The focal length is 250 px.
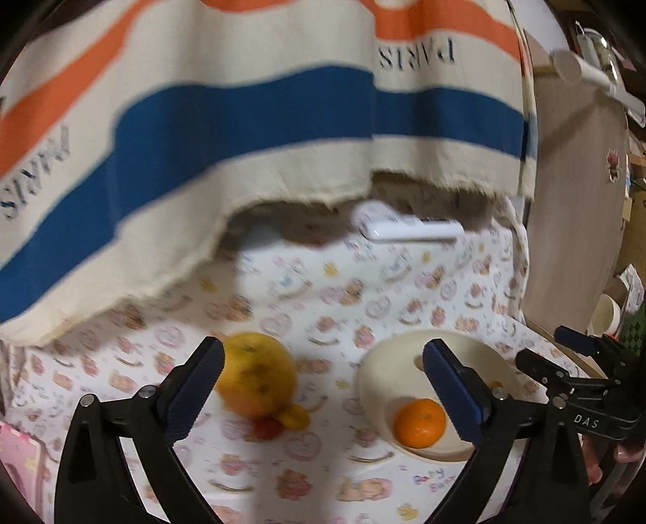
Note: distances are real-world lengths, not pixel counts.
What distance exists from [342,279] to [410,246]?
9.5cm

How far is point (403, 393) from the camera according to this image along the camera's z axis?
9.56 inches

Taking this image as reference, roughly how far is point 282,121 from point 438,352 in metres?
0.189

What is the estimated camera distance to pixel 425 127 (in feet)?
0.790

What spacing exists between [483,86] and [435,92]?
59mm

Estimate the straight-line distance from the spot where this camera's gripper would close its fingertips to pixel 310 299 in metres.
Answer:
0.152

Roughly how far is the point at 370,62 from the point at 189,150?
0.164 meters

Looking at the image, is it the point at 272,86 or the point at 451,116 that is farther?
the point at 451,116

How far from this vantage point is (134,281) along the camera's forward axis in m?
0.126

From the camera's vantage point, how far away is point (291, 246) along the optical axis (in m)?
0.263

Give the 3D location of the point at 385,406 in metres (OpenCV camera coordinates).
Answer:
(0.067, 0.146, 0.226)

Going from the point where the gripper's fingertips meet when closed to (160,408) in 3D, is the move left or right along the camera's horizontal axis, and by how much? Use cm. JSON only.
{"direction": "left", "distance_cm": 5.2}

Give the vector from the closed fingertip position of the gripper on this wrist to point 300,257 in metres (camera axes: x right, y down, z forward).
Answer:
(-0.022, -0.046, 0.128)

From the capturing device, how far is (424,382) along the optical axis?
25.4 cm

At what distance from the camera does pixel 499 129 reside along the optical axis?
0.192 m

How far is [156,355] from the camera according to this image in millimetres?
247

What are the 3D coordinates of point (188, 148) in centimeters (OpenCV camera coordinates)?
(-7.9, -7.1, 11.9)

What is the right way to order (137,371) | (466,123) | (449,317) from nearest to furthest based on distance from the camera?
1. (466,123)
2. (137,371)
3. (449,317)

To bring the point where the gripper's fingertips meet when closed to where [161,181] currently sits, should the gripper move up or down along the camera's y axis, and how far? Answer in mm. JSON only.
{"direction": "up", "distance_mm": 83}

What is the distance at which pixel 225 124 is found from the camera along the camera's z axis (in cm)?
15.6

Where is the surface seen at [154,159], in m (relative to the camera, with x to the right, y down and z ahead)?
(-0.092, -0.060, 0.104)

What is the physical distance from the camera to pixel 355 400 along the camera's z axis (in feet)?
0.804

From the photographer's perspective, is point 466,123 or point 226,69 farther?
point 466,123

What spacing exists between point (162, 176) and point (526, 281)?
53.8 centimetres

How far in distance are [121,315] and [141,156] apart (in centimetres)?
21.1

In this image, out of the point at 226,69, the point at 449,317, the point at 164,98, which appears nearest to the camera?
the point at 164,98

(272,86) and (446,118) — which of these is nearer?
(272,86)
